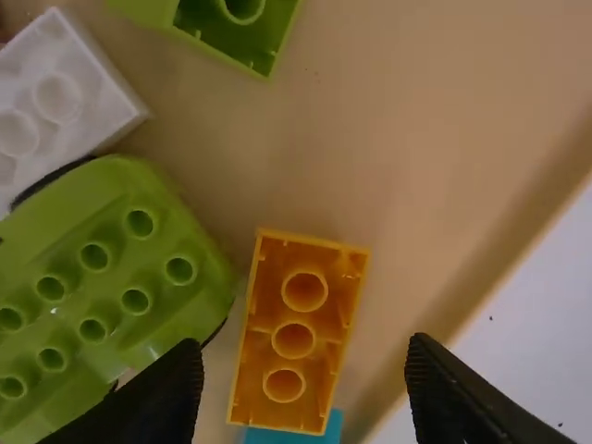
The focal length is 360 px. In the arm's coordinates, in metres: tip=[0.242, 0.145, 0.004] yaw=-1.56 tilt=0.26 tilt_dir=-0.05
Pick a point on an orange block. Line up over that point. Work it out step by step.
Orange block: pixel (293, 338)
Spot straight below the gripper: (305, 333)
Error right in the image: about -0.003 m
Error up in the image: about -0.003 m
Image right, in the arm's axes = (cos(yaw), sin(yaw)) = (cos(-1.56), sin(-1.56)) = (0.011, -1.000)
Image up, in the arm's axes = (-sin(yaw), cos(yaw)) = (1.000, 0.011)
Move = error right * image right + error up * image up = -0.003 * (0.011, -1.000) + (-0.003) * (1.000, 0.011) = (-0.003, 0.003) m
Goal = tip + move = (0.242, 0.145) + (-0.003, 0.003) = (0.239, 0.148) m
Length of the move = sqrt((-0.003)^2 + 0.003^2) = 0.004 m
Lined up already (within 0.02 m)? 0.004 < 0.02, so yes
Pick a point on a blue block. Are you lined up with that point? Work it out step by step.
Blue block: pixel (334, 429)
Spot straight below the gripper: (305, 333)
Error right in the image: about 0.011 m
Error up in the image: about -0.042 m
Image right, in the arm's axes = (cos(yaw), sin(yaw)) = (cos(-1.56), sin(-1.56)) = (0.011, -1.000)
Image up, in the arm's axes = (-sin(yaw), cos(yaw)) = (1.000, 0.011)
Move = error right * image right + error up * image up = 0.011 * (0.011, -1.000) + (-0.042) * (1.000, 0.011) = (-0.042, -0.011) m
Goal = tip + move = (0.242, 0.145) + (-0.042, -0.011) = (0.200, 0.134) m
Length of the move = sqrt((-0.042)^2 + (-0.011)^2) = 0.043 m
Lined up (within 0.02 m)? 0.043 >= 0.02, so no
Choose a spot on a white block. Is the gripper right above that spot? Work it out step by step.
White block: pixel (60, 102)
Spot straight below the gripper: (305, 333)
Error right in the image: about -0.063 m
Error up in the image: about 0.067 m
Image right, in the arm's axes = (cos(yaw), sin(yaw)) = (cos(-1.56), sin(-1.56)) = (0.011, -1.000)
Image up, in the arm's axes = (-sin(yaw), cos(yaw)) = (1.000, 0.011)
Move = error right * image right + error up * image up = -0.063 * (0.011, -1.000) + 0.067 * (1.000, 0.011) = (0.066, 0.064) m
Goal = tip + move = (0.242, 0.145) + (0.066, 0.064) = (0.308, 0.209) m
Length of the move = sqrt(0.066^2 + 0.064^2) = 0.092 m
Lined up (within 0.02 m)? 0.092 >= 0.02, so no
